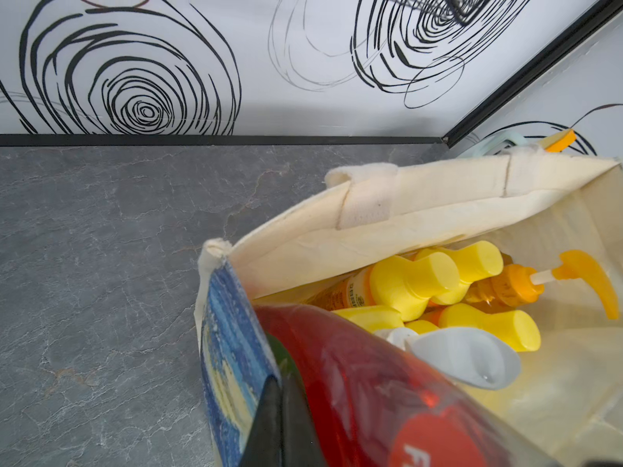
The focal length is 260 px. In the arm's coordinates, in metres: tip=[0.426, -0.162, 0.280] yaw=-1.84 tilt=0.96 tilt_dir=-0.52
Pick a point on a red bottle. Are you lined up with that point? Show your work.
Red bottle: at (393, 415)
Going straight down, the gripper lands at: (280, 384)
Gap right in the image ≈ 0.017 m
Gap up in the image ≈ -0.006 m
Image right, in the arm's axes = (cos(yaw), sin(yaw)) = (cos(-1.84), sin(-1.84)) = (-0.266, -0.964)
Image up, in the arm's axes = (-sin(yaw), cos(yaw)) = (0.964, -0.266)
Move = gap right · image right + gap up · image up = 0.017 · (-0.266, -0.964) + (-0.006) · (0.964, -0.266) = (-0.010, -0.015) m
Target = tip + move = (0.426, -0.162) + (-0.010, -0.015) = (0.416, -0.177) m
Distance to move = √((-0.010)² + (-0.015)²) = 0.018 m
Lined up (within 0.02 m)? 0.018 < 0.02, so yes
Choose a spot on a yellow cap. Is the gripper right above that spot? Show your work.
Yellow cap: at (377, 316)
Going straight down, the gripper lands at: (280, 384)
Gap right in the image ≈ 0.092 m
Gap up in the image ≈ 0.036 m
Image right, in the arm's axes = (cos(yaw), sin(yaw)) = (cos(-1.84), sin(-1.84)) = (-0.266, -0.964)
Image up, in the arm's axes = (-sin(yaw), cos(yaw)) = (0.964, -0.266)
Move = gap right · image right + gap up · image up = 0.092 · (-0.266, -0.964) + 0.036 · (0.964, -0.266) = (0.010, -0.098) m
Target = tip + move = (0.426, -0.162) + (0.010, -0.098) = (0.436, -0.260) m
Distance to move = √(0.010² + (-0.098)²) = 0.099 m
Lined up (within 0.02 m)? 0.099 ≥ 0.02, so no
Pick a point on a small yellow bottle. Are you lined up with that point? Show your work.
Small yellow bottle: at (512, 326)
Going straight down, the gripper lands at: (280, 384)
Gap right in the image ≈ 0.192 m
Gap up in the image ≈ 0.030 m
Image right, in the arm's axes = (cos(yaw), sin(yaw)) = (cos(-1.84), sin(-1.84)) = (-0.266, -0.964)
Image up, in the arm's axes = (-sin(yaw), cos(yaw)) = (0.964, -0.266)
Move = gap right · image right + gap up · image up = 0.192 · (-0.266, -0.964) + 0.030 · (0.964, -0.266) = (-0.022, -0.193) m
Target = tip + move = (0.426, -0.162) + (-0.022, -0.193) = (0.404, -0.355) m
Distance to move = √((-0.022)² + (-0.193)²) = 0.194 m
Lined up (within 0.02 m)? 0.194 ≥ 0.02, so no
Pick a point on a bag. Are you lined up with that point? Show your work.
Bag: at (538, 201)
Going straight down, the gripper lands at: (280, 384)
Gap right in the image ≈ 0.246 m
Gap up in the image ≈ 0.130 m
Image right, in the arm's axes = (cos(yaw), sin(yaw)) = (cos(-1.84), sin(-1.84)) = (-0.266, -0.964)
Image up, in the arm's axes = (-sin(yaw), cos(yaw)) = (0.964, -0.266)
Move = gap right · image right + gap up · image up = 0.246 · (-0.266, -0.964) + 0.130 · (0.964, -0.266) = (0.060, -0.272) m
Target = tip + move = (0.426, -0.162) + (0.060, -0.272) = (0.486, -0.434) m
Distance to move = √(0.060² + (-0.272)²) = 0.279 m
Lined up (within 0.02 m)? 0.279 ≥ 0.02, so no
